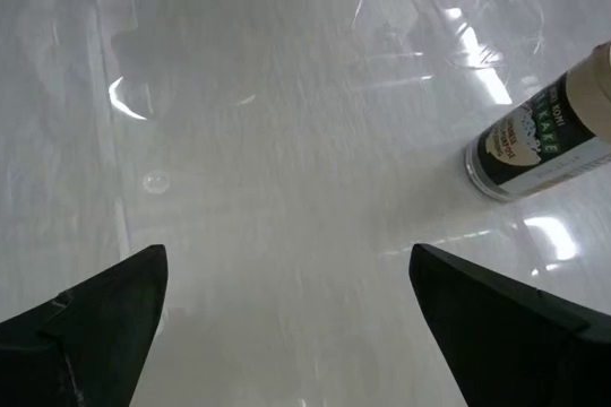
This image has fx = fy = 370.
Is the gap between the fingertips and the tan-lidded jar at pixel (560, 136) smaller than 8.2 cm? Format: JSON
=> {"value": false}
